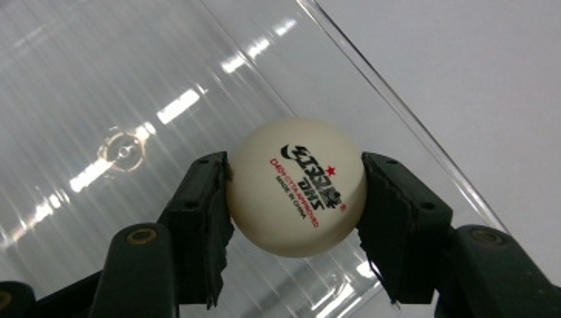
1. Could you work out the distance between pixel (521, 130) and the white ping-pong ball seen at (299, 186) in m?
about 0.161 meters
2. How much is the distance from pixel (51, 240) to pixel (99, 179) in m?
about 0.036 meters
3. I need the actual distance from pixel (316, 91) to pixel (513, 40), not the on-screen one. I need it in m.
about 0.111 meters
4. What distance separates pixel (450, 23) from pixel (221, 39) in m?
about 0.121 meters
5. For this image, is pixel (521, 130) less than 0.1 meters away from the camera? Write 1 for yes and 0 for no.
0
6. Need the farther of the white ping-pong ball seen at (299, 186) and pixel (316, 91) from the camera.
pixel (316, 91)
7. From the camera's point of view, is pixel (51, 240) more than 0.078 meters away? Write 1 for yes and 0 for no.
1
